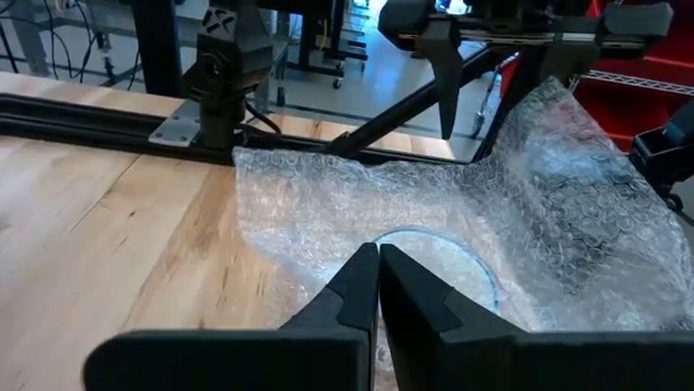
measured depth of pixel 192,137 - 456mm
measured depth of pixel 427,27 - 273mm
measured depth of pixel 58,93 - 523mm
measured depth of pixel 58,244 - 314mm
